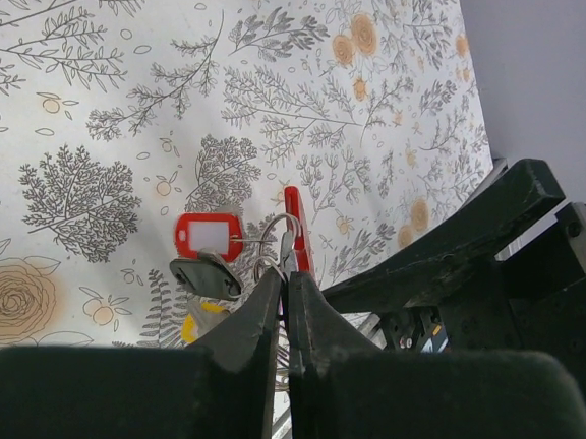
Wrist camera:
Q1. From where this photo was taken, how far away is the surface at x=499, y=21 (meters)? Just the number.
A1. 0.558

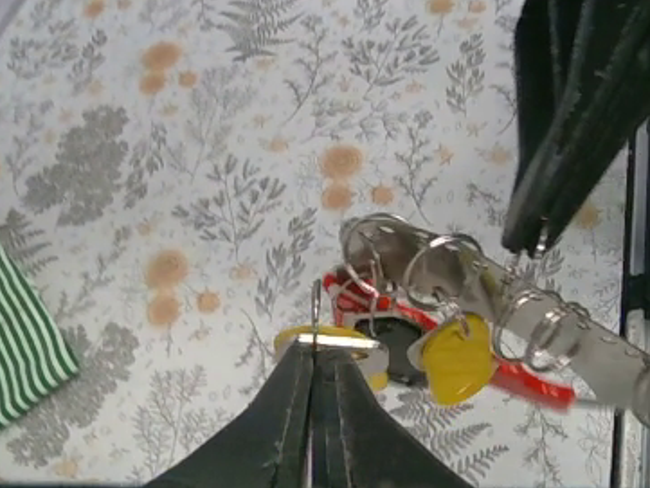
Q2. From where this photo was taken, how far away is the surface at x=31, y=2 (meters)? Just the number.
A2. 0.874

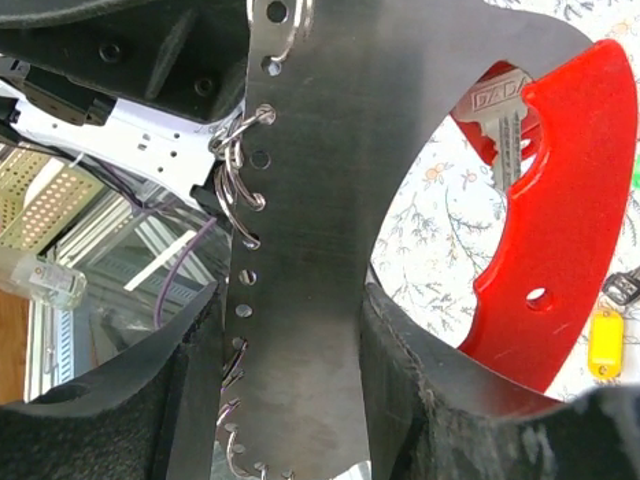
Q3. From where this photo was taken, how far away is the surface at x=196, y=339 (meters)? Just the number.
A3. 0.104

